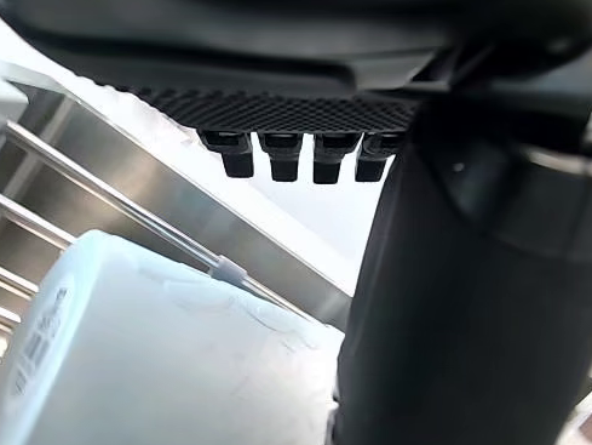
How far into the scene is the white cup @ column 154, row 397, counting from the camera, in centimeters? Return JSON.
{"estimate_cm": 8.0}
